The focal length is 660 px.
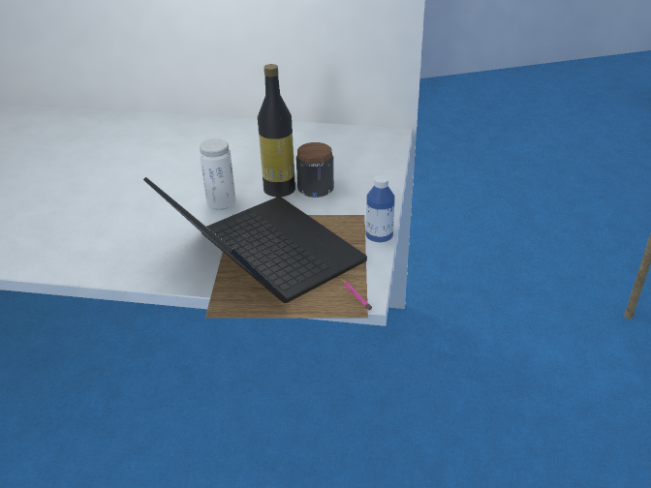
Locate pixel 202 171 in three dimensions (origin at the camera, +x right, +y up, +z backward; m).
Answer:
(-0.269, 0.159, -1.470)

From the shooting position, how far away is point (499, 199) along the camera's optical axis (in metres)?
2.77

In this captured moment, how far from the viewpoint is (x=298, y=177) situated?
1541mm

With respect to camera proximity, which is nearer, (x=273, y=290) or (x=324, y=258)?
(x=273, y=290)

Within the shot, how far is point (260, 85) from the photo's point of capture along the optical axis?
184.4 cm

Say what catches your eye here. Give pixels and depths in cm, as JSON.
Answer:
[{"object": "bottle", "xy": [275, 138], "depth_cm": 146.9}, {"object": "jar", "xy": [217, 173], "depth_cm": 145.6}]

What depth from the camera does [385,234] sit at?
4.563ft

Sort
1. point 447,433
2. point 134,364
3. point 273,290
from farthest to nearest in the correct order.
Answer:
1. point 134,364
2. point 447,433
3. point 273,290

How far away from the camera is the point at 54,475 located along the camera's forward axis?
1.74 m

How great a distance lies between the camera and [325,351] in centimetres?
207.1

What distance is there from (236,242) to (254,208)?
13.2 centimetres

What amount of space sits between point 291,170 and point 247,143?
29.4 centimetres

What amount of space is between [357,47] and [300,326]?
912mm

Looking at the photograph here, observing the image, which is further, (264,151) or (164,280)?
(264,151)

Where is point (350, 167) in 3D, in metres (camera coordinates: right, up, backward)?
(0.062, 0.191, -1.664)

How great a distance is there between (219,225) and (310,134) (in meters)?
0.49

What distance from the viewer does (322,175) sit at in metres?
1.51

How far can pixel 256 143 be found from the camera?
1779 millimetres
